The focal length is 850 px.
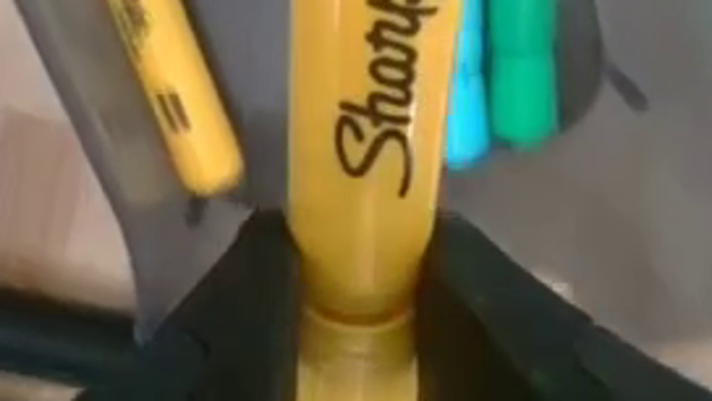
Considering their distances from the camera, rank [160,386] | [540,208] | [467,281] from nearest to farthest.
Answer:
[160,386] < [467,281] < [540,208]

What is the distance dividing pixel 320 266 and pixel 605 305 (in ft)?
0.691

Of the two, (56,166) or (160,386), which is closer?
(160,386)

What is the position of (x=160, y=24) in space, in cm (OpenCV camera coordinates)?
(-4.9, -4.4, 20.5)

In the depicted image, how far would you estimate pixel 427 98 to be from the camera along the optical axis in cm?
8.1

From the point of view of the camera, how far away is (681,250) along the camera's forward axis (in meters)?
0.275

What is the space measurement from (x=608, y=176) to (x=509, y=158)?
0.101 ft

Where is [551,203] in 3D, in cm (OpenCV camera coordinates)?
(5.8, 0.0, 26.2)

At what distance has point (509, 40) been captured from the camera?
21.4 centimetres

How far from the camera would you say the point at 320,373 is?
0.319ft

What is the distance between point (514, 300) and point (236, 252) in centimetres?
2.9

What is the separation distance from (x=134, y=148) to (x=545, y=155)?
12.1 centimetres

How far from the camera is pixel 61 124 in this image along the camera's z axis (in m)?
0.239

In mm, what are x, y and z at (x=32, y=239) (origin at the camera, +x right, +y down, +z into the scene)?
(-102, 12, 259)

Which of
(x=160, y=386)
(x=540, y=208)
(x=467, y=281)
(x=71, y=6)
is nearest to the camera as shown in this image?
(x=160, y=386)

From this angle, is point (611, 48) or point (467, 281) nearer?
point (467, 281)

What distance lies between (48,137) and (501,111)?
0.129 metres

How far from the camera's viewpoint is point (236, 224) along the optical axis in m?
0.258

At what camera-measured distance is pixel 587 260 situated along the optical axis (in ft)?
0.901

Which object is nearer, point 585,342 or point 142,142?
point 585,342

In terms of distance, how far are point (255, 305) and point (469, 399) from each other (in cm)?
2.3

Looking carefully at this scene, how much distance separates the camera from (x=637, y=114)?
249 millimetres

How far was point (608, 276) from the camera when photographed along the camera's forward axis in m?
0.278
